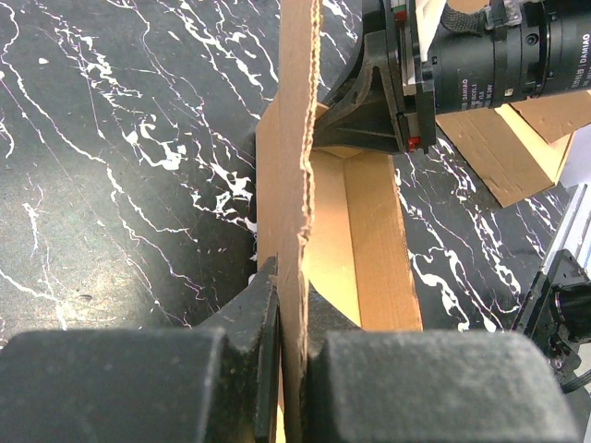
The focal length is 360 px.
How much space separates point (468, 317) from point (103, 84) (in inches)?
14.73

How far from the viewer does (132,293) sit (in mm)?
215

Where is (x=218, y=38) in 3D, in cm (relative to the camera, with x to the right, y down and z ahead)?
(-6.3, -16.5, 32.0)

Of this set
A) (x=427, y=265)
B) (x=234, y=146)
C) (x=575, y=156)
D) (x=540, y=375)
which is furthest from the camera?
(x=575, y=156)

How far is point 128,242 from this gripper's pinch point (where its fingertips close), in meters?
0.123

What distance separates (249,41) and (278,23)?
0.050 m

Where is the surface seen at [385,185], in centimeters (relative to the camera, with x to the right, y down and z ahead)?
(7.9, -3.1, 29.4)

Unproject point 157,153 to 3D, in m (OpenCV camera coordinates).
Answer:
(-0.092, -0.049, 0.253)

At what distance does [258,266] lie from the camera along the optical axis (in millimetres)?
256

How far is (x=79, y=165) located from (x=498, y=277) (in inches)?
16.34

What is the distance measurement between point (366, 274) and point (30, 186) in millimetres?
232

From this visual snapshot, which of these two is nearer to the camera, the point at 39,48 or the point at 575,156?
the point at 39,48

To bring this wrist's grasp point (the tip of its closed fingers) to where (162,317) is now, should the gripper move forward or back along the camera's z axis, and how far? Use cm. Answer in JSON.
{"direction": "forward", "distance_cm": 6.9}

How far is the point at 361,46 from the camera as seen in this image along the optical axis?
231mm

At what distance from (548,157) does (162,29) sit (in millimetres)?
442

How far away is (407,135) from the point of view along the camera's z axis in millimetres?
248

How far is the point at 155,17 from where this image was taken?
294 mm

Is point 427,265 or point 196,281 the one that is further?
point 427,265

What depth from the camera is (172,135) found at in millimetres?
264

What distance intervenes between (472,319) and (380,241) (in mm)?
153

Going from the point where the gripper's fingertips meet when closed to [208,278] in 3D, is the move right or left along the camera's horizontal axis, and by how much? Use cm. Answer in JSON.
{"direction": "left", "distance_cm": 5.2}

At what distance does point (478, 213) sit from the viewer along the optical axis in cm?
42.5

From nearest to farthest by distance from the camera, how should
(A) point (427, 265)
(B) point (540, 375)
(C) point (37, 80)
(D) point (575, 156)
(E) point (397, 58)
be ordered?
(B) point (540, 375), (E) point (397, 58), (C) point (37, 80), (A) point (427, 265), (D) point (575, 156)

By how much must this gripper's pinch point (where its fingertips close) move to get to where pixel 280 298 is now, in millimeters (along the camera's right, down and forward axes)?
(-1, 1, -50)

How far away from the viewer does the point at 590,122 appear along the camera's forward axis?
403 millimetres

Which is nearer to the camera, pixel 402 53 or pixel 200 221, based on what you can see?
pixel 402 53

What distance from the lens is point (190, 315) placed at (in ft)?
0.744
